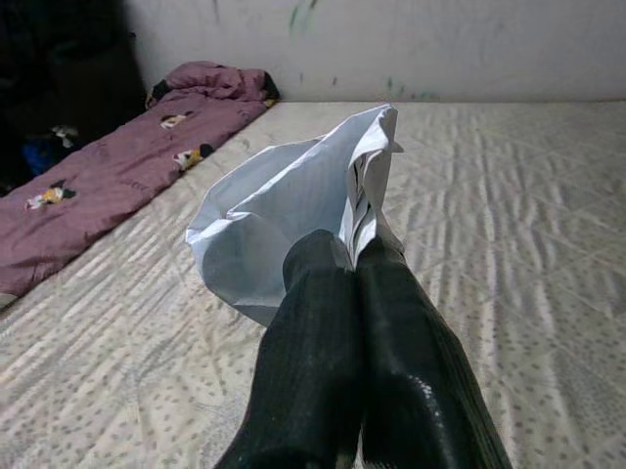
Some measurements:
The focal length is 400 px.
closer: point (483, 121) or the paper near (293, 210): The paper near (293, 210)
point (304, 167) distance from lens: 116 millimetres
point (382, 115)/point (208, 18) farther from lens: Point (208, 18)
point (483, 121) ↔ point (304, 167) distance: 1082 millimetres
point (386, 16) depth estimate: 1155 millimetres
